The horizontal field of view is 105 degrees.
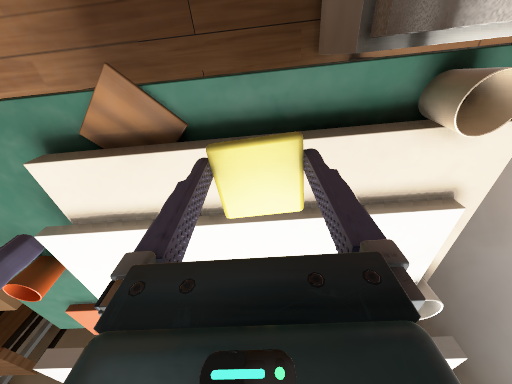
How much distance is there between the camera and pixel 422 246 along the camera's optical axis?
0.346 meters

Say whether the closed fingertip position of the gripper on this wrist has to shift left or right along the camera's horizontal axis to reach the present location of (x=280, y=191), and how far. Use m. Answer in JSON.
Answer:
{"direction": "right", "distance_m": 0.020}

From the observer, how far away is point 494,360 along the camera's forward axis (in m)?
1.065

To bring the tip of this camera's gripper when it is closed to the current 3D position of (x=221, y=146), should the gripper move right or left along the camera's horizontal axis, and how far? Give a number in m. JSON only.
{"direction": "left", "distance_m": 0.027}

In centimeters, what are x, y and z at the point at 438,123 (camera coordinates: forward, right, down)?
(26.6, 24.5, -9.2)

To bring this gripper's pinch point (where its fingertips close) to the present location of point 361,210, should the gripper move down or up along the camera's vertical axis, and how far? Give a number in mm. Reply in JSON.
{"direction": "down", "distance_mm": 33}

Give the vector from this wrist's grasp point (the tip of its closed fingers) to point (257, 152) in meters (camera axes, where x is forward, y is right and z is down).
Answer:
(-0.015, 0.000, -0.005)

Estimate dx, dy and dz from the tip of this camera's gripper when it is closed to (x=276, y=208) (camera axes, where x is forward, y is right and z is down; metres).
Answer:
(0.016, 0.018, 0.040)

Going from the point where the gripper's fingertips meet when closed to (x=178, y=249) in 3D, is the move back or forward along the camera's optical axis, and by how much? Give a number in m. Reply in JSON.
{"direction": "back", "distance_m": 0.070}

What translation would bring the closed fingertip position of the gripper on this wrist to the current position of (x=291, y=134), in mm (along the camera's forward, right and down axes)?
(-20, 25, -18)

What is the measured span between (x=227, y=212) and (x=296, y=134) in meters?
0.093

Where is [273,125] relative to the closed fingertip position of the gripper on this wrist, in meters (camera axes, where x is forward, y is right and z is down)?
(0.129, 0.025, -0.074)

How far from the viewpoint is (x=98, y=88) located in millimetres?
264

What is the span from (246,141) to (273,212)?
0.072 meters

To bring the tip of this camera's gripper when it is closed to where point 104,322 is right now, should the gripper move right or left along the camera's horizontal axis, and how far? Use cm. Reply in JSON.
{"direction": "left", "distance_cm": 4.0}

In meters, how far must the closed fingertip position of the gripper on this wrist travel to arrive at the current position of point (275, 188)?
0.027

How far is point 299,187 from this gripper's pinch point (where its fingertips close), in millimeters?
42

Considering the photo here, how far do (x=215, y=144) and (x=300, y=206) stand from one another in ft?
0.302

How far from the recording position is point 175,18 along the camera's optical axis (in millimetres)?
805

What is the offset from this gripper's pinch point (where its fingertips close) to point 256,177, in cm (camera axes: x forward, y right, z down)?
(-0.2, 0.0, 1.3)
